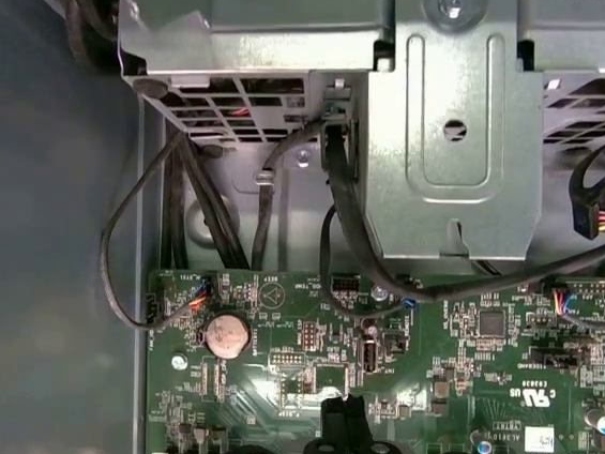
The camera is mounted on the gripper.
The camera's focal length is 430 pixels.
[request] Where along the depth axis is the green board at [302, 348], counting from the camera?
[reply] I'd estimate 197 mm.
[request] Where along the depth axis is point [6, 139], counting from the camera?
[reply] I'd estimate 109 mm.
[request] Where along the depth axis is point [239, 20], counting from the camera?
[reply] I'd estimate 123 mm.
